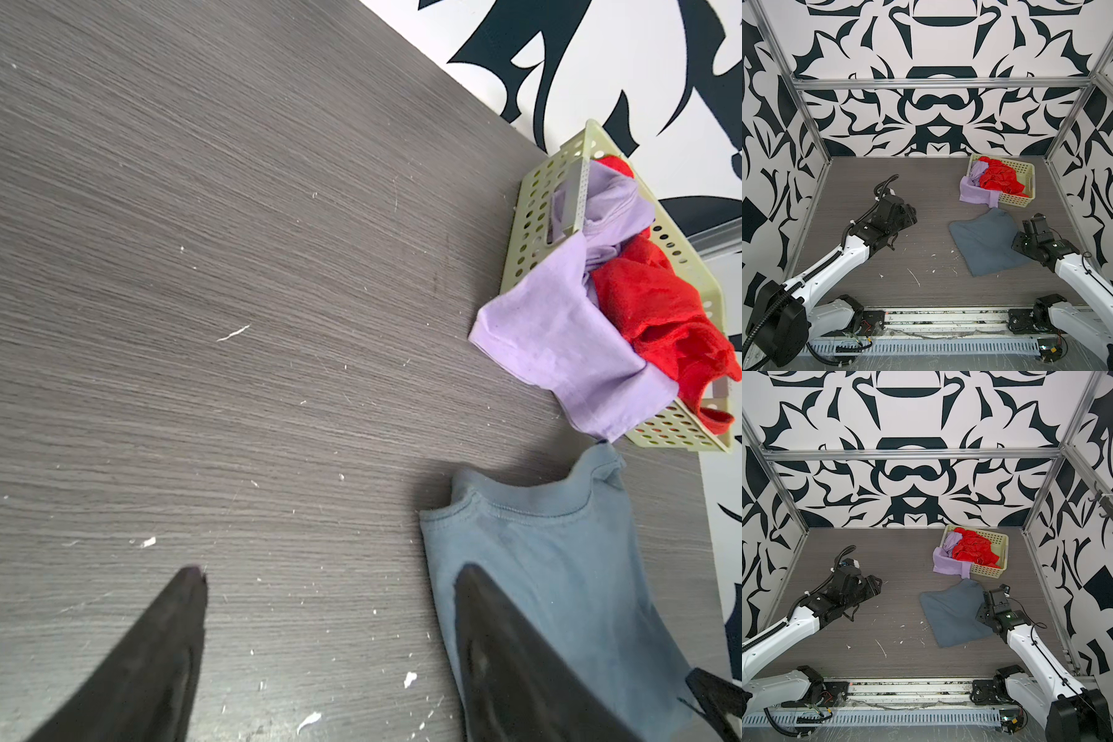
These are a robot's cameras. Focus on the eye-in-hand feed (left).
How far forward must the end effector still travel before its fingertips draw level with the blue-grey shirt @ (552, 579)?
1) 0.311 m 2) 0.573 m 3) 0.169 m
3)
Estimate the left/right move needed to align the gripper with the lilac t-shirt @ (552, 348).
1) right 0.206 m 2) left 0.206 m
1)
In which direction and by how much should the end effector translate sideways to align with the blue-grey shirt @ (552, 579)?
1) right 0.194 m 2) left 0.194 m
1)
